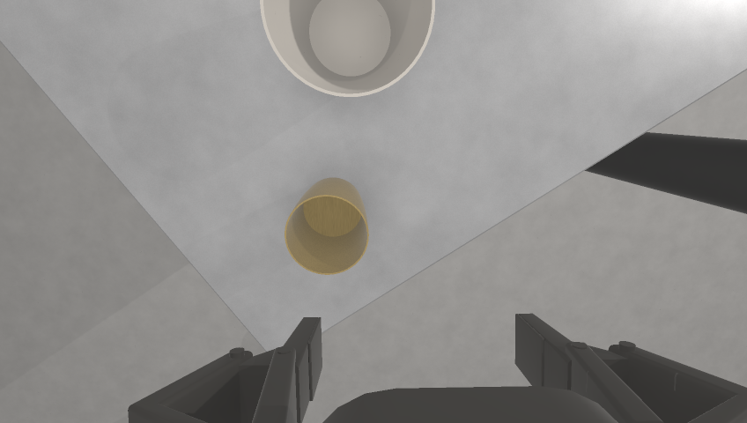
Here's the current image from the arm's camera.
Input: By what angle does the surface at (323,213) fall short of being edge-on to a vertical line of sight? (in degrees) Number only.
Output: 90
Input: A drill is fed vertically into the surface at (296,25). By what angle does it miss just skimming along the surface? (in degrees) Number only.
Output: 13
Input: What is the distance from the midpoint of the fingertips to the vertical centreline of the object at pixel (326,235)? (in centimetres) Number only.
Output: 4.7
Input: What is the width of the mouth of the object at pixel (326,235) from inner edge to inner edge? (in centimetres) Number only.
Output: 5.1
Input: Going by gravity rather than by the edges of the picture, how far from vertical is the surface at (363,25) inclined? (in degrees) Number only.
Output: 90
